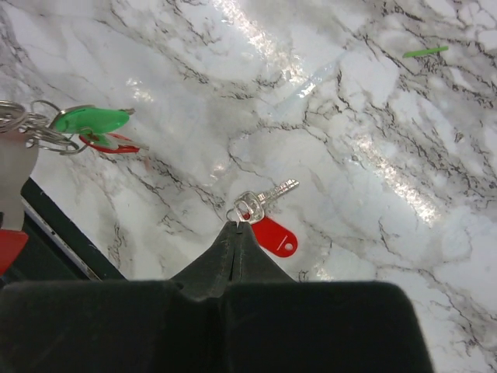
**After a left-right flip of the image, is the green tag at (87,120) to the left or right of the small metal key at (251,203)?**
Right

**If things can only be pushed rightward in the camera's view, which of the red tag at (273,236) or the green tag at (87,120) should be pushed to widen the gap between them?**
The red tag

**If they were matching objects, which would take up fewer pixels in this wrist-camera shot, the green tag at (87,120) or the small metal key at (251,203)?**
The small metal key

